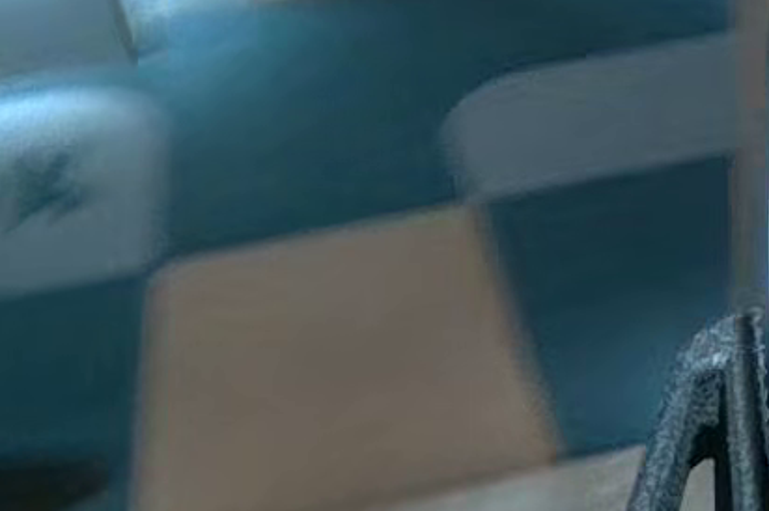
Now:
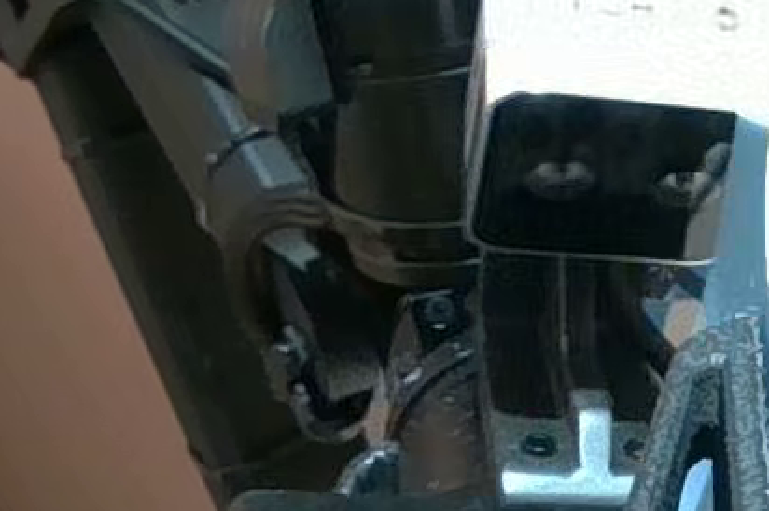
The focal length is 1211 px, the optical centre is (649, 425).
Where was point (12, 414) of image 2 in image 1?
out of view
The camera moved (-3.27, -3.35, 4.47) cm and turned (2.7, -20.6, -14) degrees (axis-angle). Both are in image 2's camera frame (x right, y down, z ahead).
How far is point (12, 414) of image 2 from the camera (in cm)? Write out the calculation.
Match in image 1: out of view, so can't triangulate
Depth by eye ≈ 103.6 cm
